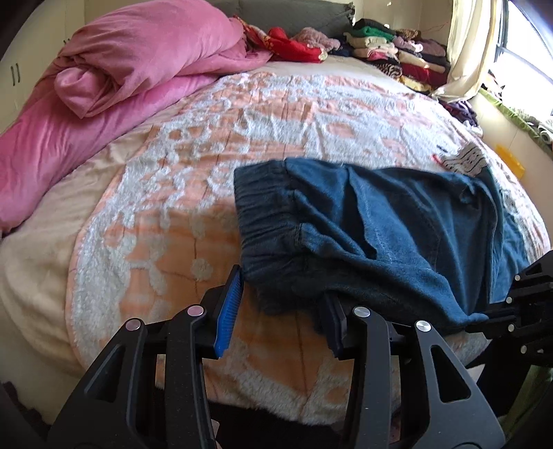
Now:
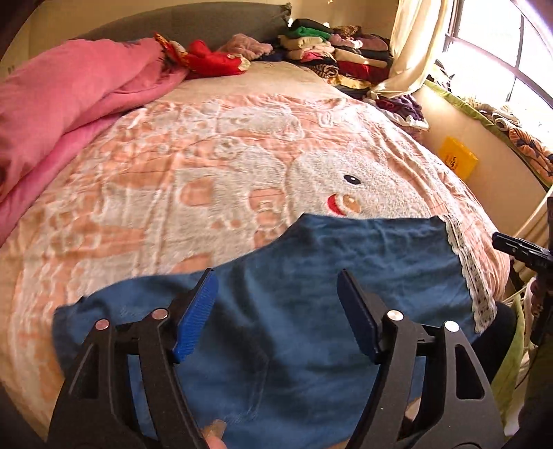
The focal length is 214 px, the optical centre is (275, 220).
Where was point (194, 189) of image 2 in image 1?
[336, 127]
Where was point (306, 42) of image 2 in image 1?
[371, 42]
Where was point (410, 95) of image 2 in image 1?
[466, 101]
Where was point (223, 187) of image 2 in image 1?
[360, 131]
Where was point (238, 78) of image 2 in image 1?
[319, 65]
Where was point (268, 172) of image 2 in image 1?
[387, 129]
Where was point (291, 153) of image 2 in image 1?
[397, 123]
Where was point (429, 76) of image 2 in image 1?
[482, 85]
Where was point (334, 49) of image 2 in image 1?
[398, 51]
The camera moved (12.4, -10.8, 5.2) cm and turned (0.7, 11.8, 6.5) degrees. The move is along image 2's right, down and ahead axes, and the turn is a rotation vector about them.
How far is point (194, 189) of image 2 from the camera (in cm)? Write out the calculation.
Same point in image 1: (336, 127)
Lens distortion: too large to triangulate
Depth by eye ≈ 27.0 cm
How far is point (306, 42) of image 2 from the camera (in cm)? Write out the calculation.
Same point in image 1: (371, 42)
Lens distortion: too large to triangulate
Depth by eye ≈ 121.0 cm
